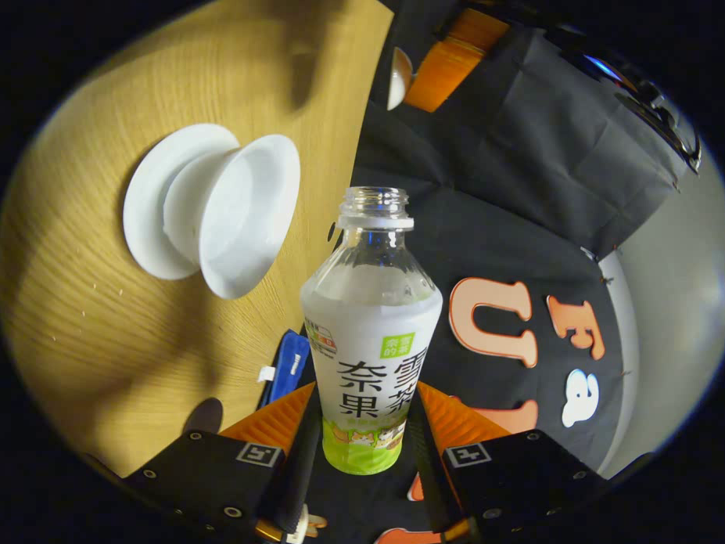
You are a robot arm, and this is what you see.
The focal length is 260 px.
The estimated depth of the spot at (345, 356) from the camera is 0.079 m.
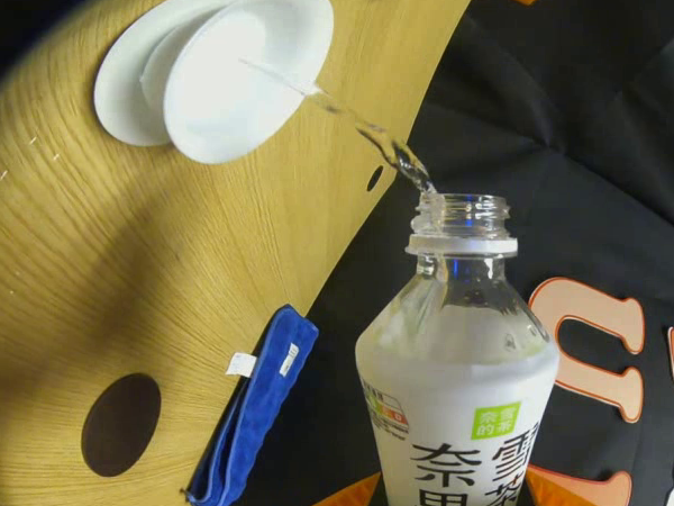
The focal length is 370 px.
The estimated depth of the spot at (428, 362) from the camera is 0.066 m.
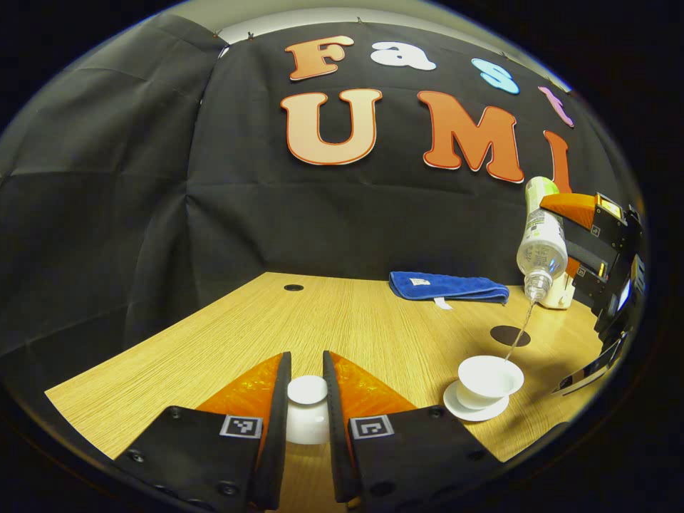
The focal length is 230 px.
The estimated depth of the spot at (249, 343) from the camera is 0.300 m.
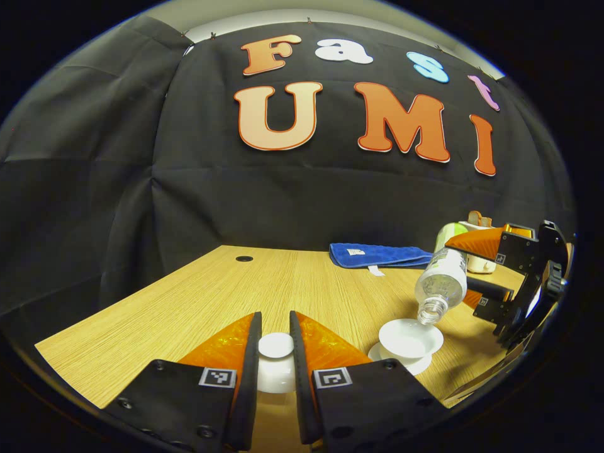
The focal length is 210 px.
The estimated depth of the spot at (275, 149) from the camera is 0.639 m.
